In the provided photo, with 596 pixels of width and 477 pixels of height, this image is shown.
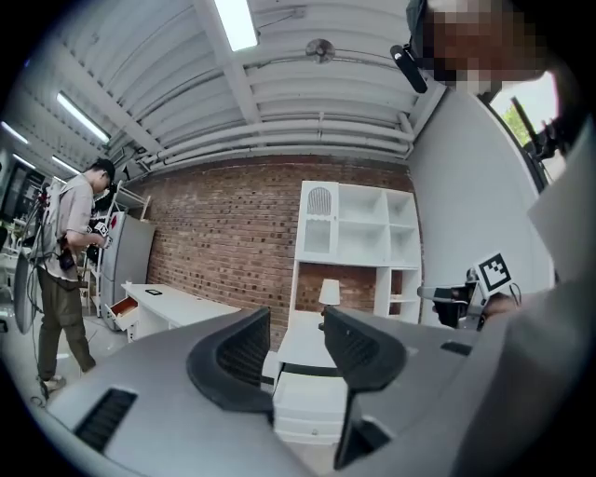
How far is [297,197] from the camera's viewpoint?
4.798 ft

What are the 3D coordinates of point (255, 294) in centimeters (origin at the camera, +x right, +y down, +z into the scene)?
(-39.5, 55.0, 127.1)

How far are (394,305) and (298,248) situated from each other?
1057mm

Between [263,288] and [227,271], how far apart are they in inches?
16.56

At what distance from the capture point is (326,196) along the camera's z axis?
1.081m

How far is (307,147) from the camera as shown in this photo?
1443 millimetres

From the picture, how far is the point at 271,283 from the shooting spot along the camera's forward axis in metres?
1.283

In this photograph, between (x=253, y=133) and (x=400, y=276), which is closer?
(x=400, y=276)

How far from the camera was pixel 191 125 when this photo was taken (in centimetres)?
140.3

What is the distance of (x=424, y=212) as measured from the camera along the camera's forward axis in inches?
48.72

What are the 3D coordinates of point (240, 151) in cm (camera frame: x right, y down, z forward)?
(-69.4, -107.4, 152.0)

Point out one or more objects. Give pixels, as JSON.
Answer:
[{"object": "ceiling strip lights", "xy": [235, 23]}]

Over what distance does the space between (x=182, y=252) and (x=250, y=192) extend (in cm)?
113.8

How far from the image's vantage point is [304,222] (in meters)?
1.047

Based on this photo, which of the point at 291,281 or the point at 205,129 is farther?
the point at 205,129

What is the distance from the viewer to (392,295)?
1.051 metres

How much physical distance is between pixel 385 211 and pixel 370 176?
0.656m
